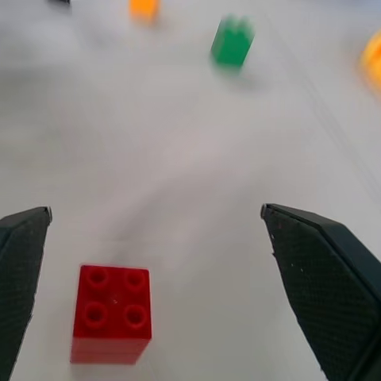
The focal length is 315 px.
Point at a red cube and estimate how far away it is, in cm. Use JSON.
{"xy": [113, 312], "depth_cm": 13.0}
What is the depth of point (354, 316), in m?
0.06
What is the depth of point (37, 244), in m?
0.09
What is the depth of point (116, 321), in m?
0.13
